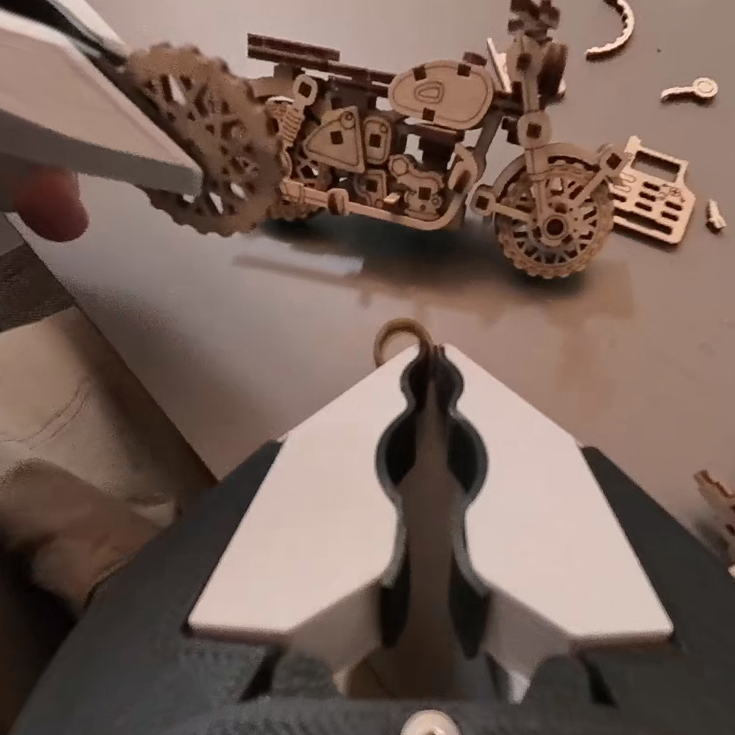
Straight-line distance, the surface at (315, 325) to the surface at (179, 554)? Answer in millimeters.
97 mm.
Need depth of the surface at (218, 229) from the camera. Answer in millimeters.
110 mm.
What's the camera depth reading for the surface at (275, 328)? Answer in millimeters.
166 mm.
Distance of the surface at (164, 441) from the lens? Answer in millimeters.
231 mm.
Is the surface at (602, 213) farther from the camera than the surface at (341, 638), or is it the other way around?
The surface at (602, 213).
What is the Euclidean distance between the surface at (218, 229) and the surface at (275, 328)? Answer in millimeters.
58 mm.
What's the camera's distance to the surface at (315, 325)? Answer in millimeters.
165 mm.
Find the real distance, not the image one, between the surface at (602, 213) and the surface at (341, 638). Answer in millimeters.
132 mm.
